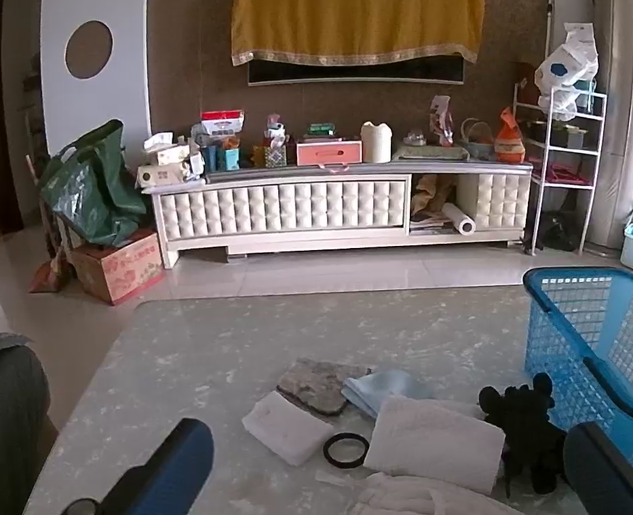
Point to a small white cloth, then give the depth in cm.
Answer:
(288, 433), 41.2 cm

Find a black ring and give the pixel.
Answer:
[344,449]

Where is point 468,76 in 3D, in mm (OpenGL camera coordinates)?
(707, 910, -1810)

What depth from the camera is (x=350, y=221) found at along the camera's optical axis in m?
1.800

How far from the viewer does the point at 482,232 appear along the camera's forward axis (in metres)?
1.826

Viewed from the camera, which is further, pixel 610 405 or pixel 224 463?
pixel 224 463

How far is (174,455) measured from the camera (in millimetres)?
85

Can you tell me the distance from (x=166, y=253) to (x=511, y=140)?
63.97 inches

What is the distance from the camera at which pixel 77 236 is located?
1.684m

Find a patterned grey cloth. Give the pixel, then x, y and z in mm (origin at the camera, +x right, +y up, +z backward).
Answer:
[314, 383], at (-5, -148, -478)

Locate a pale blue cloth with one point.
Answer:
(380, 388)

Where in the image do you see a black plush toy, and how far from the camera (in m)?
[524, 428], 0.326 m

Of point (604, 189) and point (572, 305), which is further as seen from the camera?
point (604, 189)

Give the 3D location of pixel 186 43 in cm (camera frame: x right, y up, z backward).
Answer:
(-67.6, 105.8, -180.5)

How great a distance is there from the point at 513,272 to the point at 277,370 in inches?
55.94

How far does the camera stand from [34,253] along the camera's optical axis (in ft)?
7.544

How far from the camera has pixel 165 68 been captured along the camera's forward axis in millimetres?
1855

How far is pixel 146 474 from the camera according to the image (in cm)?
7.7

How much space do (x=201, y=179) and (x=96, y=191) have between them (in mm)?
459

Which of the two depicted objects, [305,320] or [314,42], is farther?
[314,42]

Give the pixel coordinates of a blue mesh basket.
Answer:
(623, 352)

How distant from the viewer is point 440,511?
300 millimetres

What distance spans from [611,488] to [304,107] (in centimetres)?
199.9
